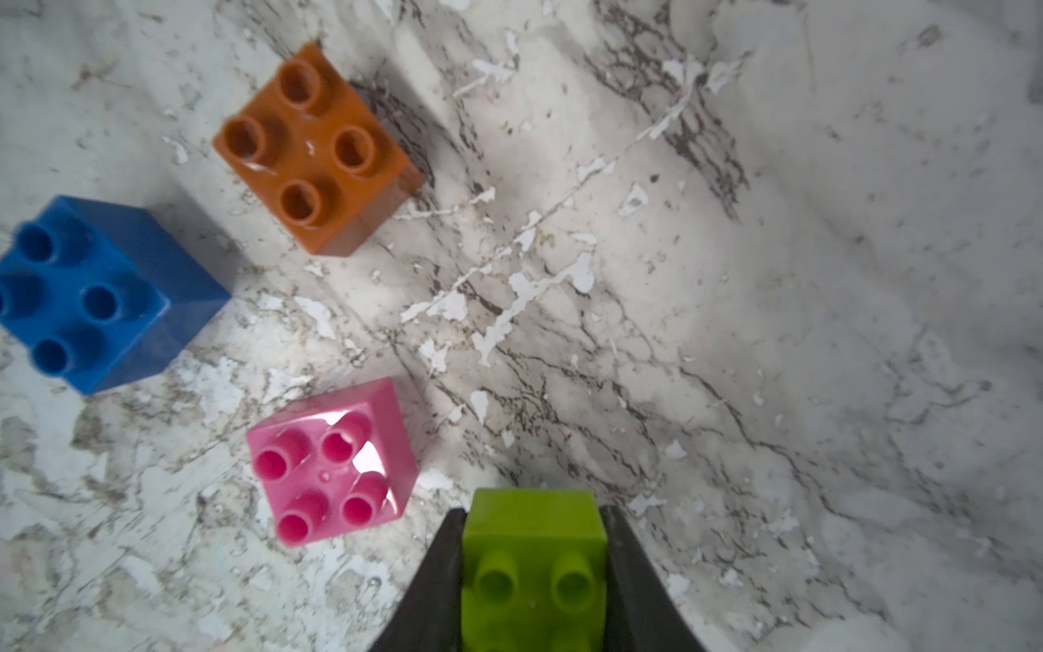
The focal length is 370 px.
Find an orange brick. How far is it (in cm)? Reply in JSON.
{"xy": [315, 150], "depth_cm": 8.3}
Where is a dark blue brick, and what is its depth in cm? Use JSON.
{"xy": [95, 294], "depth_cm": 8.1}
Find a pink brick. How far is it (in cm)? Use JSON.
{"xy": [333, 459], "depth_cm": 8.8}
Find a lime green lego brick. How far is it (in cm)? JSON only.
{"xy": [533, 542], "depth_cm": 7.5}
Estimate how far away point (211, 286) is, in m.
0.100
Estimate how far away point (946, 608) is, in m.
0.135
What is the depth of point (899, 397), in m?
0.123
